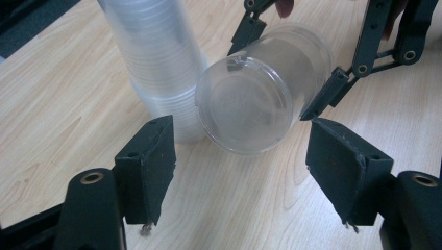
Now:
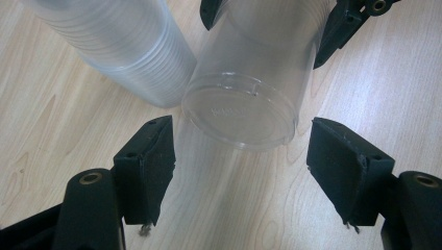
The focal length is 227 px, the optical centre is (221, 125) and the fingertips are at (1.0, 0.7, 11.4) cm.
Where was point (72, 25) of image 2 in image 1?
[136, 54]
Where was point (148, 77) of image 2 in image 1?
[174, 112]
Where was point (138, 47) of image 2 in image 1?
[176, 86]
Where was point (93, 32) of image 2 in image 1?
[149, 64]
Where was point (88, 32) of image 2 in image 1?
[146, 63]
